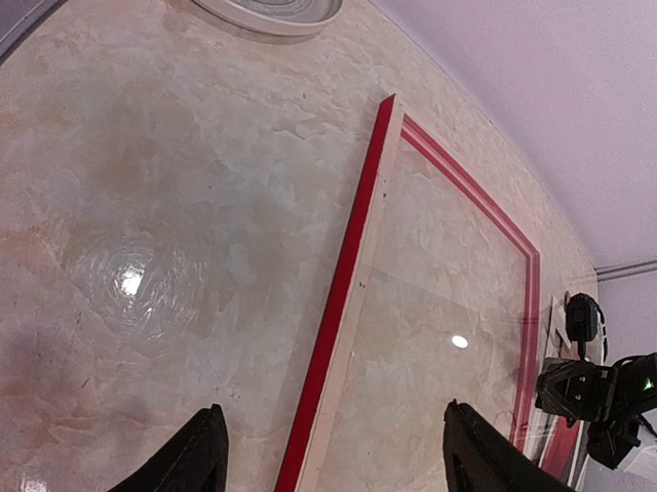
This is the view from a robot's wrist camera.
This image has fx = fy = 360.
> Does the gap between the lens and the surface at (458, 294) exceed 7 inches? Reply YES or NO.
YES.
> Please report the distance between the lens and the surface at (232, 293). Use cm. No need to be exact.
20
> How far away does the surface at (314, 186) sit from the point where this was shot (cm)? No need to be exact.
26
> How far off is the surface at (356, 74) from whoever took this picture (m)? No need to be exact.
0.32
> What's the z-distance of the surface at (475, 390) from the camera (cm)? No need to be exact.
33
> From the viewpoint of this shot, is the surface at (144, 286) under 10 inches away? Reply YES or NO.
YES.
